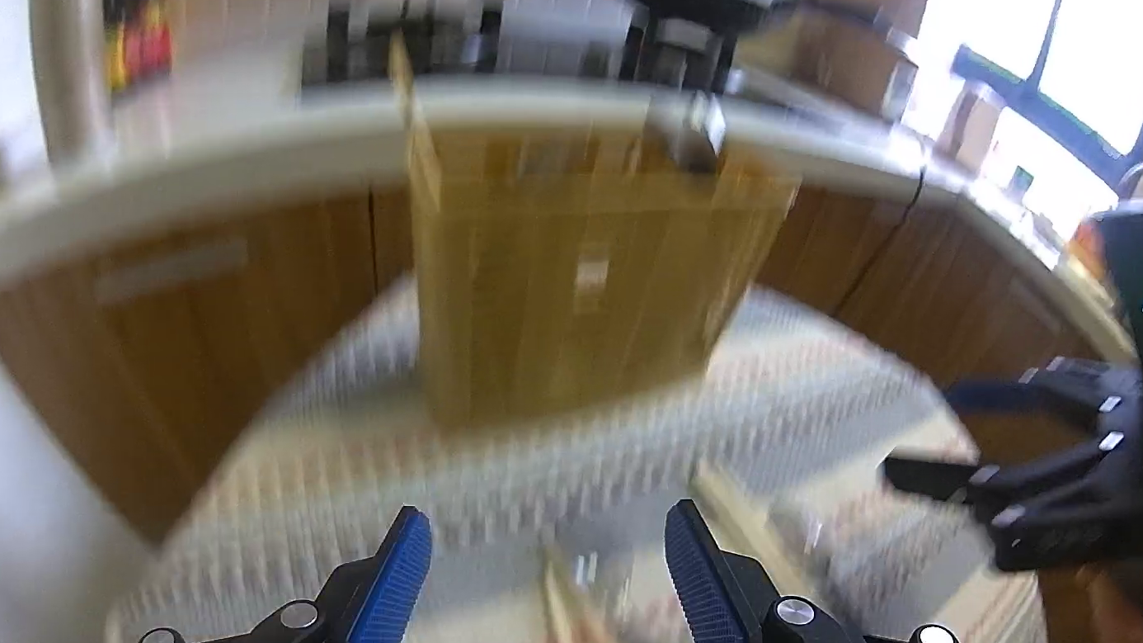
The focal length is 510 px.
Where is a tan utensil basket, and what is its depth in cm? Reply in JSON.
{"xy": [580, 272], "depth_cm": 21.0}
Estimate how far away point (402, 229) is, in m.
0.387
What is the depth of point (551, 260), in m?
0.199
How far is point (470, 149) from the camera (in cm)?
21.5
